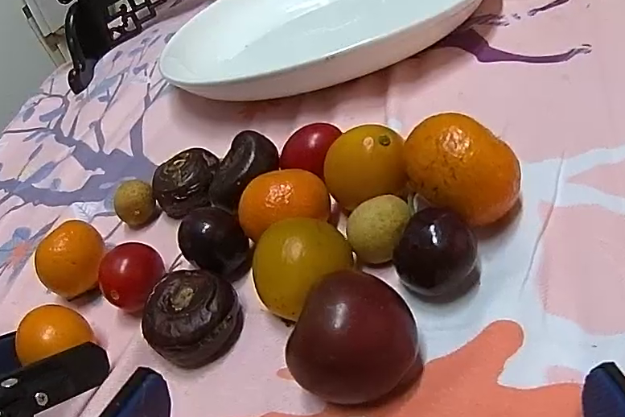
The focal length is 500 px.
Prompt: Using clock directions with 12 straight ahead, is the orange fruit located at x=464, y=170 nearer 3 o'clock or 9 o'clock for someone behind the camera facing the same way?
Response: 3 o'clock

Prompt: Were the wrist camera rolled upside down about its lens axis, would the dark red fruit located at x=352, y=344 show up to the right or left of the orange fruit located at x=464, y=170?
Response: right

